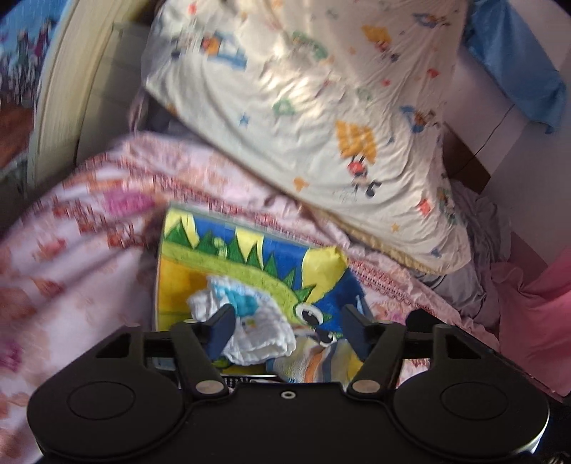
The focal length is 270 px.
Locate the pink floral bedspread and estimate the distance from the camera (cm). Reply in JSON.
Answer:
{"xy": [71, 268], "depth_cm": 22.9}

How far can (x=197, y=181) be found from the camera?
1.551 feet

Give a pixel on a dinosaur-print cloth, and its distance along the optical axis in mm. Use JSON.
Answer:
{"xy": [250, 264], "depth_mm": 432}

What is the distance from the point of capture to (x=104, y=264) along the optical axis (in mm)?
258

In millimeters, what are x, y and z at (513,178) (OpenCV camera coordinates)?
(1302, -394, 1108)

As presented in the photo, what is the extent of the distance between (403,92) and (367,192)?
16.62 inches

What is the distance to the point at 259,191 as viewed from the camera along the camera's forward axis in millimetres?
573

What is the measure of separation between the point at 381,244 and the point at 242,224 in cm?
35.5

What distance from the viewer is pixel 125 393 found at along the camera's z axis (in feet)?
0.163

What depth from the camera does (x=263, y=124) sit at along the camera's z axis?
0.494 meters

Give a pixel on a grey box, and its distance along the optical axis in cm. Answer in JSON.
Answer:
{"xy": [157, 286], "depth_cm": 28.5}

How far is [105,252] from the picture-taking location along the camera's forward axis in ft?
0.902

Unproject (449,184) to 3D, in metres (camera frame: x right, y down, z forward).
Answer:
(0.521, -0.202, 0.742)

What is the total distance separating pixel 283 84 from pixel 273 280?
1.383 ft

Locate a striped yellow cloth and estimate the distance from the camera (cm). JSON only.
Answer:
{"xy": [314, 364], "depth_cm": 27.4}

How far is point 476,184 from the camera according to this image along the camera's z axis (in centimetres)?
126.7

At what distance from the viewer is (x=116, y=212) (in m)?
0.329

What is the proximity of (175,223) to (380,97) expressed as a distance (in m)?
0.656

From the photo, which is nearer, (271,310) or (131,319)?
(131,319)

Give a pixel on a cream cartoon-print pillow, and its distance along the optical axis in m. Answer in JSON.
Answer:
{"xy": [321, 107], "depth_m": 0.541}

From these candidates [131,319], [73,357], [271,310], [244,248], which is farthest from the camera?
[244,248]

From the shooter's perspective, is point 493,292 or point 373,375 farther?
point 493,292
